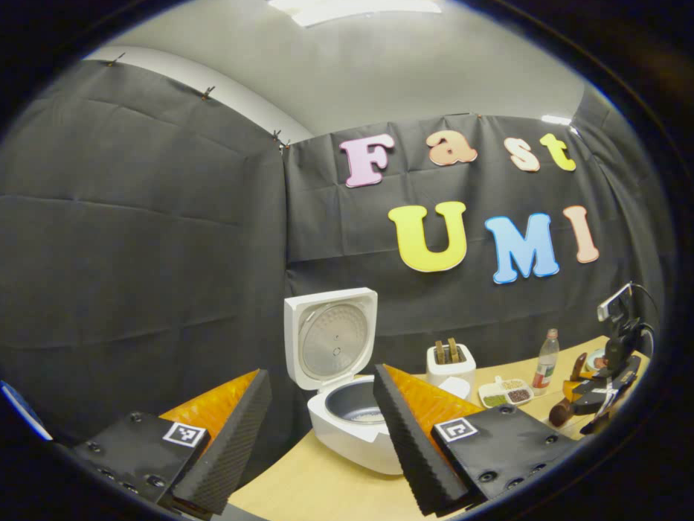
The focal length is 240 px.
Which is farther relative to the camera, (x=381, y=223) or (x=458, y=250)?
(x=381, y=223)

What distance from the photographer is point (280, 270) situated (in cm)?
114.4

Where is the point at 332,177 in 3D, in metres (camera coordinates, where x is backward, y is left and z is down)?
(-1.197, 0.070, -0.504)

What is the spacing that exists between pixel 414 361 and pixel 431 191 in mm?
858

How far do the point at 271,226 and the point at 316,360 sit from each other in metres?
0.832

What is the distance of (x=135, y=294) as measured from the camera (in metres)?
0.467

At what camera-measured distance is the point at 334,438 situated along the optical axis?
1.235 feet

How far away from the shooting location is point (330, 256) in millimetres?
1107

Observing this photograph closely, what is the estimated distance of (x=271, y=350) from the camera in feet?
3.160

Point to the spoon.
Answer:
(564, 408)

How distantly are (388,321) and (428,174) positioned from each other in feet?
2.597

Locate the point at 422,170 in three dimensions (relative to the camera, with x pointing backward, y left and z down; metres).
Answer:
(-1.045, -0.381, -0.493)

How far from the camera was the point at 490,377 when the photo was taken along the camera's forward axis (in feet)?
2.050

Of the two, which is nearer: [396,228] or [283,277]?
[396,228]

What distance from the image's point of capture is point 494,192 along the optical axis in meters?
0.905

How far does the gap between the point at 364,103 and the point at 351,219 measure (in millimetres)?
2341

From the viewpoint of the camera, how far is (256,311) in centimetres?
93.5

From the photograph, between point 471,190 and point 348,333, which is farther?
point 471,190
